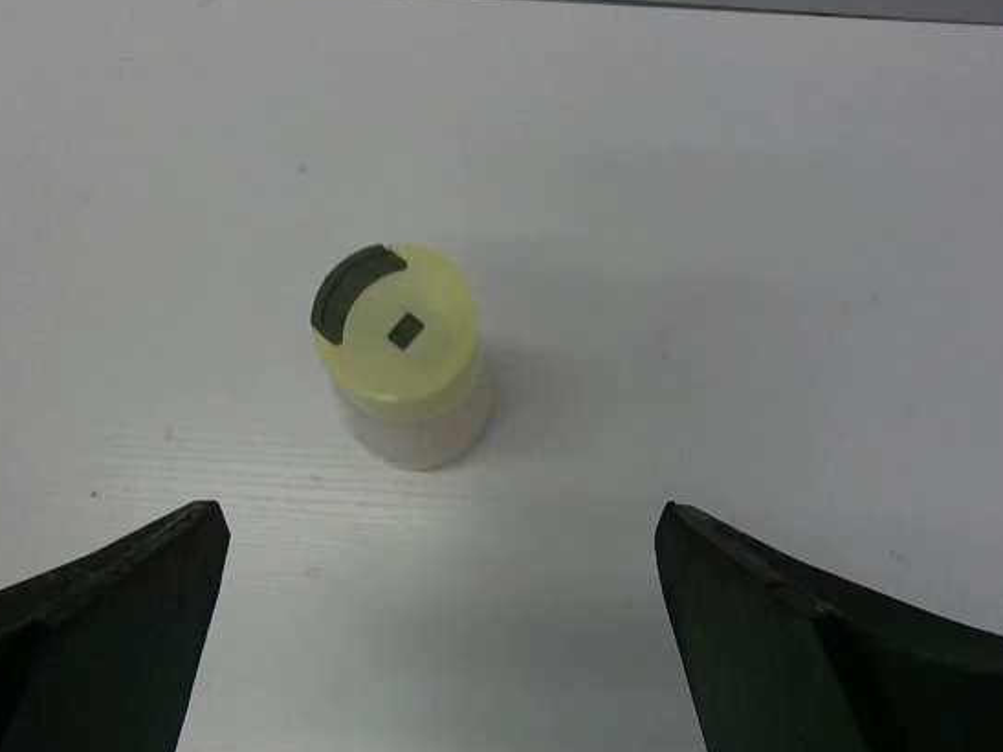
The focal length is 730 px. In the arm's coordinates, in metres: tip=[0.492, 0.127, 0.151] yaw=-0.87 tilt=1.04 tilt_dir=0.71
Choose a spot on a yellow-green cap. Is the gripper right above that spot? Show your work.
Yellow-green cap: at (395, 312)
Going straight down, the gripper lands at: (449, 533)
Error right in the image ≈ -0.013 m
Error up in the image ≈ 0.058 m
Image right, in the arm's axes = (cos(yaw), sin(yaw)) = (cos(-0.87), sin(-0.87)) = (0.645, -0.764)
Image up, in the arm's axes = (-sin(yaw), cos(yaw)) = (0.764, 0.645)
Move = error right × image right + error up × image up = -0.013 × (0.645, -0.764) + 0.058 × (0.764, 0.645) = (0.036, 0.047) m
New position = tip + move = (0.492, 0.127) + (0.036, 0.047) = (0.528, 0.174) m
Distance to move = √(0.036² + 0.047²) = 0.059 m
Lined up (within 0.02 m)? 0.059 ≥ 0.02, so no
